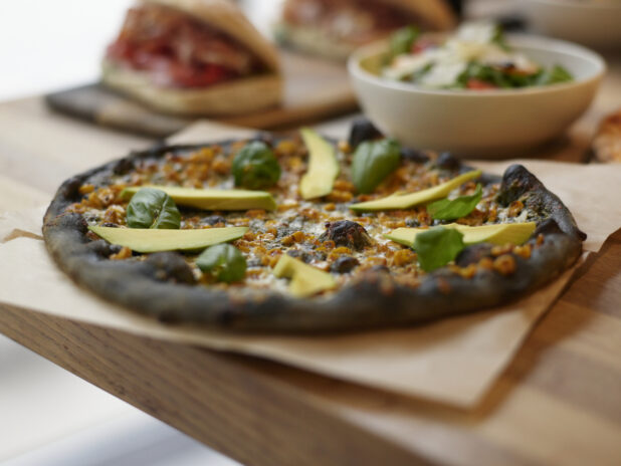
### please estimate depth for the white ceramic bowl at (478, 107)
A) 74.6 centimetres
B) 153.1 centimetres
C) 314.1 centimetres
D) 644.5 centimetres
A

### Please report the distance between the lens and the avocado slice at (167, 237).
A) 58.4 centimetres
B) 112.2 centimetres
A

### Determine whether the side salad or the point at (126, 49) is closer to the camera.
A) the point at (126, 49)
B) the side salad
B

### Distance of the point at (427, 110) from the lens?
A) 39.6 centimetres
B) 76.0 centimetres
B

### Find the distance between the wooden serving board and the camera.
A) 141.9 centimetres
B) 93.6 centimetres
B

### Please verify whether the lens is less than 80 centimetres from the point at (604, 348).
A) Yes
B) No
A

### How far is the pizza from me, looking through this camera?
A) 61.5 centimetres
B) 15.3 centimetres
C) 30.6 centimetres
A

